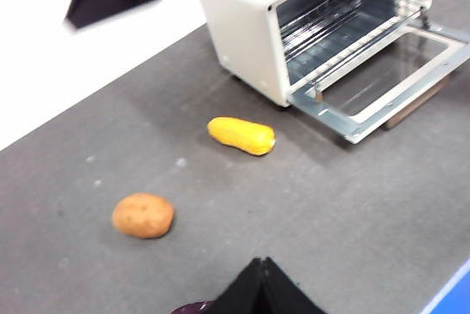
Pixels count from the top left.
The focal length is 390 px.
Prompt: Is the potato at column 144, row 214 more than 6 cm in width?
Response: Yep.

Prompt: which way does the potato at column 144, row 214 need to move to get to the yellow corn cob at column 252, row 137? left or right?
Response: Right.

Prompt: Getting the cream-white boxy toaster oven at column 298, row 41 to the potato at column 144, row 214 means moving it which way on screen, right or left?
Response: Left.

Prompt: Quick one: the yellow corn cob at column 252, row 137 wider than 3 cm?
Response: Yep.

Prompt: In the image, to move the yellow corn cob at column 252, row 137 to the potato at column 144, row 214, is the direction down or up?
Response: Down.

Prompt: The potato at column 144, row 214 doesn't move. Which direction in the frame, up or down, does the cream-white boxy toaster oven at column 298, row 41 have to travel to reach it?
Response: Down.

